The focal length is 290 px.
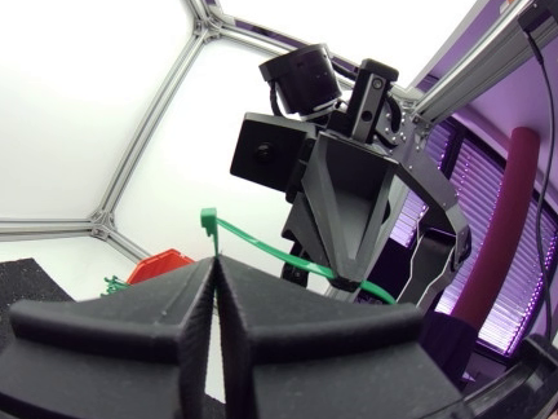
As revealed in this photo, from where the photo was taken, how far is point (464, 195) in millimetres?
2526

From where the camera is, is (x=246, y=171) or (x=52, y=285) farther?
(x=52, y=285)

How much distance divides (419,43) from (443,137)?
7.741ft

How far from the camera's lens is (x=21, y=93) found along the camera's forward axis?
1.143 ft

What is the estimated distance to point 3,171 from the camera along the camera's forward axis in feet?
1.26

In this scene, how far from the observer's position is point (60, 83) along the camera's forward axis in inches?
16.97

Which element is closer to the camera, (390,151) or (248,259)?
(390,151)

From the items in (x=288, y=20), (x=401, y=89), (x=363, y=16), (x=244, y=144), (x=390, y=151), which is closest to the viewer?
(x=244, y=144)

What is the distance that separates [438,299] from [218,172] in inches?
68.02

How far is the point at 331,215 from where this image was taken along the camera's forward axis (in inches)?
5.04

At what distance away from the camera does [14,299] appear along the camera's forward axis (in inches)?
11.87

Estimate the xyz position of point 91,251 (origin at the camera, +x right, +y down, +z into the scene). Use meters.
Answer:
(-0.490, 0.123, 0.657)

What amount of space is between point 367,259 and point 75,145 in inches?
27.96

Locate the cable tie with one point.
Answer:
(265, 250)

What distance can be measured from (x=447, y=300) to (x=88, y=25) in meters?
2.77

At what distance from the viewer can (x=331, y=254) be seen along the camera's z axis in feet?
0.38

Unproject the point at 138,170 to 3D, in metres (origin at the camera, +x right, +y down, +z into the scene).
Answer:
(-0.425, -0.118, 0.816)

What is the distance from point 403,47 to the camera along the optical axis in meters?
0.56
